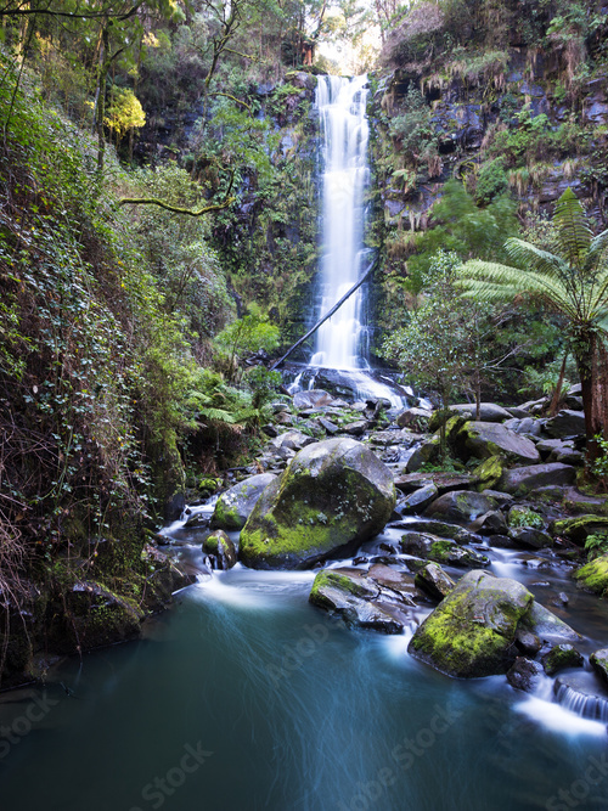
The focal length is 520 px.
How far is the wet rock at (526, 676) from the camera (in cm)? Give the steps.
Opposite edges: (509, 669), (539, 682)
Actual size ≈ 25.9 cm
Size in pixels = √((539 - 509)² + (682 - 669)²) = 33 px
Distance from the camera = focal length × actual size / size in pixels = 520 × 25.9 / 33 = 408.1 cm
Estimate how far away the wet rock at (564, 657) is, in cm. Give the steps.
Opposite edges: (543, 669), (582, 657)
Actual size ≈ 32.2 cm
Size in pixels = √((582 - 543)² + (669 - 657)²) = 41 px
Distance from the camera = focal length × actual size / size in pixels = 520 × 32.2 / 41 = 408.4 cm
